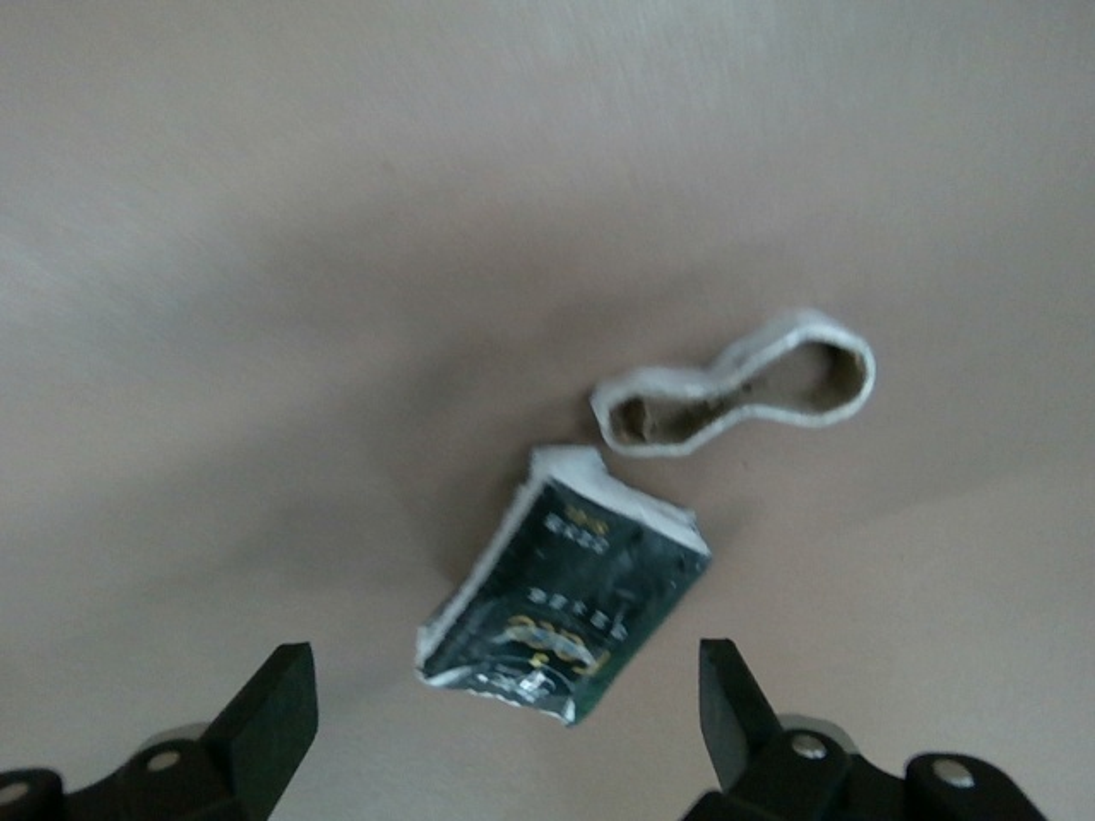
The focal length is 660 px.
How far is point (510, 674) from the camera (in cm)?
19.6
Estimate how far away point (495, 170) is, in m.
0.163
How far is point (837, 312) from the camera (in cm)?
17.5
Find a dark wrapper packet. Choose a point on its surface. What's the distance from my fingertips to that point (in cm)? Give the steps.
Where the fingertips would meet: at (508, 654), depth ≈ 16.4 cm
Dark wrapper packet: at (591, 560), depth ≈ 17.8 cm
Ahead = object depth - fingertip depth = 17.8 - 16.4 = 1.4 cm
Right of the fingertips ≈ 2.1 cm
Down from the fingertips ≈ -2.0 cm
Total distance = √(ahead² + right² + down²) = √(1.4² + 2.1² + (-2.0)²) = 3.2 cm
